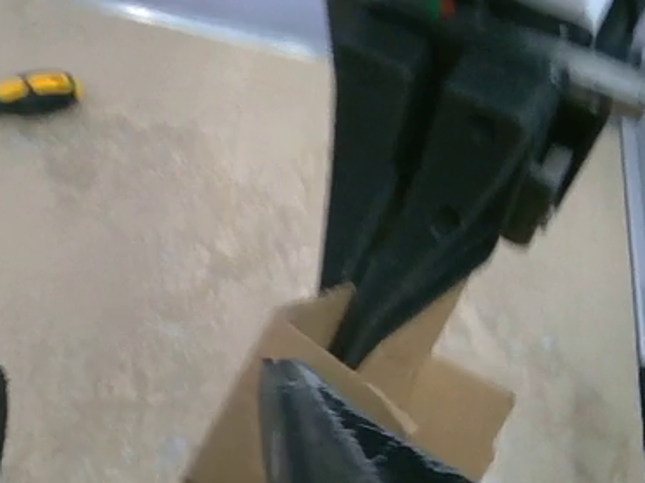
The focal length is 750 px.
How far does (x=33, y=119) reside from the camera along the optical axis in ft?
1.735

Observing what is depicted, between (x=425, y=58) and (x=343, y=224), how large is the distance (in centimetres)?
5.5

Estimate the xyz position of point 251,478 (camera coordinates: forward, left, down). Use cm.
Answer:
(16.8, 1.6, 5.3)

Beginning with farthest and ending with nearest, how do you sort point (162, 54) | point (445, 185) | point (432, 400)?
point (162, 54) → point (432, 400) → point (445, 185)

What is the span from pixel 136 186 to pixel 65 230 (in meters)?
0.061

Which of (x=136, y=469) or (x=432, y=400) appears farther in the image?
(x=136, y=469)

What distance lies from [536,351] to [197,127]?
28.3 centimetres

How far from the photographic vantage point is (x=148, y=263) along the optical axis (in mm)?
489

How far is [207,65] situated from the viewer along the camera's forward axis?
1.954ft

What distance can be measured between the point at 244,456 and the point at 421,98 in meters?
0.097

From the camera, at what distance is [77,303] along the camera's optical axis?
46.1 cm

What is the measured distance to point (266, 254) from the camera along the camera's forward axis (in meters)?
0.515

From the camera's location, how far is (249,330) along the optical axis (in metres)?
0.482

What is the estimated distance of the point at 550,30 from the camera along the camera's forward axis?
0.598ft

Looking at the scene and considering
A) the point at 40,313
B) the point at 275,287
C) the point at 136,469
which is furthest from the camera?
the point at 275,287

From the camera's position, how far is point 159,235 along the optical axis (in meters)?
0.503

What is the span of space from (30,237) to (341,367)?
361 millimetres

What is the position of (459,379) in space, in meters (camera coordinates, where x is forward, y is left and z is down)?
(0.384, -0.064, 0.068)

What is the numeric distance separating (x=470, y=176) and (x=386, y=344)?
137 mm

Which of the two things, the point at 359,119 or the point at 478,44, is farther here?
the point at 359,119

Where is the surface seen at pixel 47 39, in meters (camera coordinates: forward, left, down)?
(0.574, 0.220, -0.163)

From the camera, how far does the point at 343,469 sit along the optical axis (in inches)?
4.08

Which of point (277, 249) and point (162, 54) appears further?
point (162, 54)
